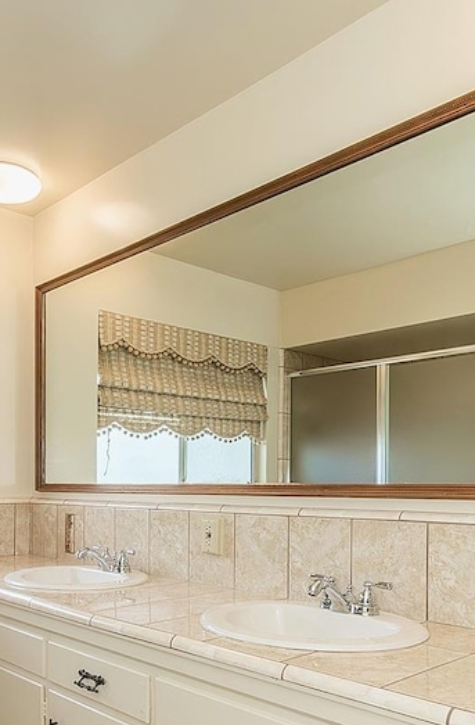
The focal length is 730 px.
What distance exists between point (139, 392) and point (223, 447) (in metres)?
0.54

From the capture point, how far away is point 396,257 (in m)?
2.02

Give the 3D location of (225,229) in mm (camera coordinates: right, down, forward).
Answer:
(-41, -432, 2524)

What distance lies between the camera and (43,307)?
3.50 meters

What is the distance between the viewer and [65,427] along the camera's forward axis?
128 inches

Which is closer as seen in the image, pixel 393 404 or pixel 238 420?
pixel 393 404

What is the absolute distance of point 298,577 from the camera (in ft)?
6.94

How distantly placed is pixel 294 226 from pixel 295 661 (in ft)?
4.48

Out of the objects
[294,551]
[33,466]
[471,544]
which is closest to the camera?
[471,544]

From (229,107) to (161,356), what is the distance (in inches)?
34.8

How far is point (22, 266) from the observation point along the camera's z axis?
3589 millimetres

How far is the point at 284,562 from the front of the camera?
2.16m

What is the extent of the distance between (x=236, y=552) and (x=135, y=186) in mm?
1522

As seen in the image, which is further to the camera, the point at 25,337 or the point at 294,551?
the point at 25,337

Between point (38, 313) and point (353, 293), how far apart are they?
6.15 feet

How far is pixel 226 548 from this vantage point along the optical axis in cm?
236

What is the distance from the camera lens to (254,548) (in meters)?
2.27

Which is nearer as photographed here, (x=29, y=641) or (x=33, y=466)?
(x=29, y=641)

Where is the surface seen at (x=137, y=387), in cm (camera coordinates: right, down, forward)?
(-39, 11, 287)

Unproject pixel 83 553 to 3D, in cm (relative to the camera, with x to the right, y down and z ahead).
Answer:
(-63, 79, 293)

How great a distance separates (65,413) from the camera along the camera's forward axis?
128 inches

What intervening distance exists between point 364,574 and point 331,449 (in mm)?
377

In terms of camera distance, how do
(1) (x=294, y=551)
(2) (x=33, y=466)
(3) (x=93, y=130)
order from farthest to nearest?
(2) (x=33, y=466), (3) (x=93, y=130), (1) (x=294, y=551)
